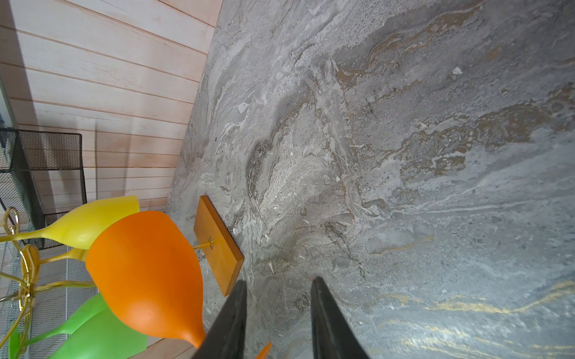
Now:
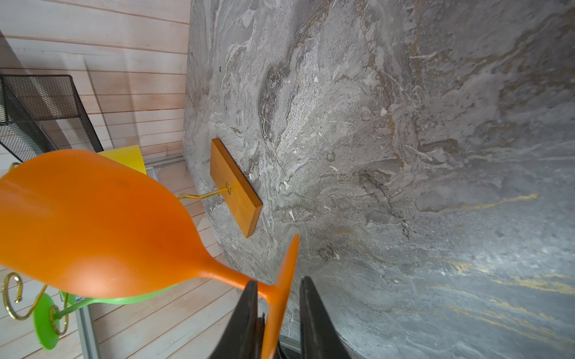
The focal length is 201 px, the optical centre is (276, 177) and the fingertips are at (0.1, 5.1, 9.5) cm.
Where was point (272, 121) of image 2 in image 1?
[257, 182]
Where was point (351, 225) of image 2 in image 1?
[321, 271]
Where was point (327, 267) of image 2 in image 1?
[303, 319]
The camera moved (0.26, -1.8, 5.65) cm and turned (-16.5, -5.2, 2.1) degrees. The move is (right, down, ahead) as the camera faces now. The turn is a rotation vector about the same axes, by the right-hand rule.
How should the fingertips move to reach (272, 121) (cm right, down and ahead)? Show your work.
Same point in image 1: (257, 182)
Lens distortion: small
Without the rotation = (257, 182) rotated by (16.5, 5.2, -2.1) degrees = (274, 123)
Shift in x = 274 - 272 = 2 px, too small to triangulate
Depth ≈ 32.3 cm
Right of the camera ≈ -0.6 cm
Down from the camera ≈ -8.4 cm
From the fingertips = (right, down, depth) - fingertips = (-0.6, -8.4, 32.3) - (0.1, 5.1, 9.5) = (-0.7, -13.5, 22.8) cm
Between the fingers? no
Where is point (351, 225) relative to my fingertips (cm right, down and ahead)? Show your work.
Same point in image 1: (321, 271)
Lens distortion: small, but non-square pixels can throw off triangulation
Depth ≈ 24.8 cm
Right of the camera ≈ 9.3 cm
Down from the camera ≈ 5.6 cm
From the fingertips = (right, down, depth) - fingertips = (9.3, 5.6, 24.8) - (0.1, 5.1, 9.5) = (9.2, 0.5, 15.3) cm
Between the fingers? no
